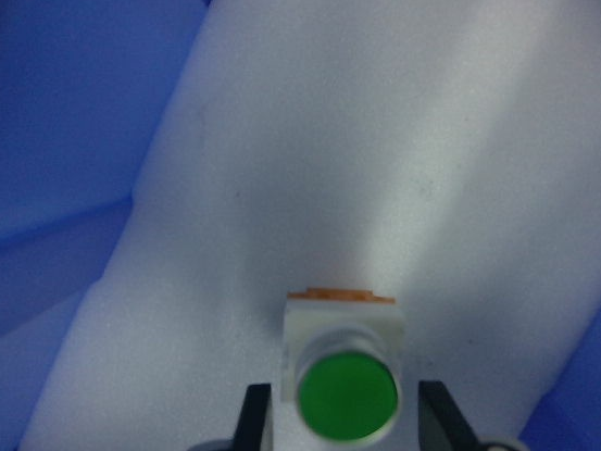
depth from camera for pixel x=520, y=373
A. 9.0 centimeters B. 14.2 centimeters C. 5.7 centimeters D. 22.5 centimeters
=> D
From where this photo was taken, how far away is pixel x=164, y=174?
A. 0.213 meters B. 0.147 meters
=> A
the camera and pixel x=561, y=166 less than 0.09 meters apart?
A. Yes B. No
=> B
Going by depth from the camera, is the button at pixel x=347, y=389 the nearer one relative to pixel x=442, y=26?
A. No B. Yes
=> B
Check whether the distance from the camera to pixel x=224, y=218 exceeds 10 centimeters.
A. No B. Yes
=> B
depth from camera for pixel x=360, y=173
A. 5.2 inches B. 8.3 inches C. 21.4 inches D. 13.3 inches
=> B
